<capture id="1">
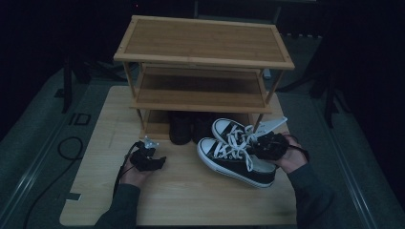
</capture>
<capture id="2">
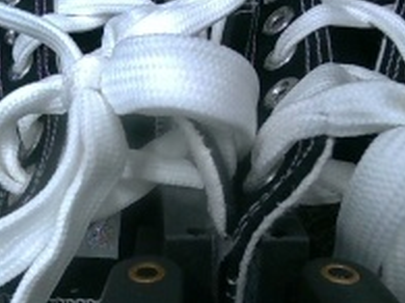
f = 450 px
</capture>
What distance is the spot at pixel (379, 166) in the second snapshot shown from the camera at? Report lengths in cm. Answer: From where the picture was taken, the spot at pixel (379, 166) in the second snapshot shown is about 8.8 centimeters away.
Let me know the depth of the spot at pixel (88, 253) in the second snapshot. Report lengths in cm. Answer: The spot at pixel (88, 253) in the second snapshot appears at a camera distance of 10.5 centimeters.
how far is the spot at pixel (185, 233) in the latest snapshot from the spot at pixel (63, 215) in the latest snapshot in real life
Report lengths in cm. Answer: distance from the spot at pixel (63, 215) in the latest snapshot to the spot at pixel (185, 233) in the latest snapshot is roughly 2.4 centimeters
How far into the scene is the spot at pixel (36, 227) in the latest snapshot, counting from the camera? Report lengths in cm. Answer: Looking through the camera, the spot at pixel (36, 227) in the latest snapshot is about 8.6 centimeters away.
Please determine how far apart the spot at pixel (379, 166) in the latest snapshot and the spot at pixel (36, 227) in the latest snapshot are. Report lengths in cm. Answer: The estimated distance from the spot at pixel (36, 227) in the latest snapshot to the spot at pixel (379, 166) in the latest snapshot is 6.7 centimeters.
